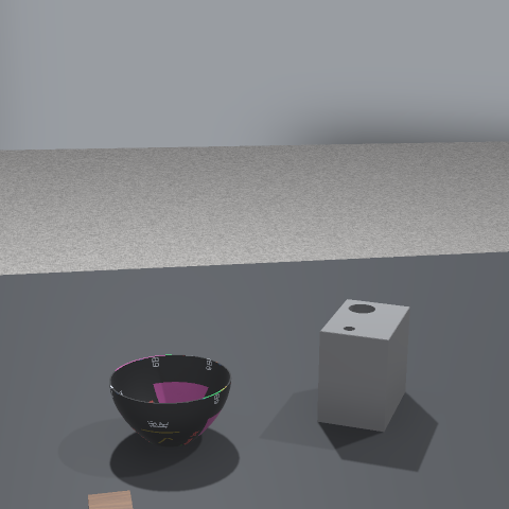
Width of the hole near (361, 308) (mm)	22 mm
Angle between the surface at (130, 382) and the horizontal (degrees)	70°
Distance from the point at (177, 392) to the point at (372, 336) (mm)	163 mm
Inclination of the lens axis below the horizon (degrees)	17°
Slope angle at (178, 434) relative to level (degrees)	55°
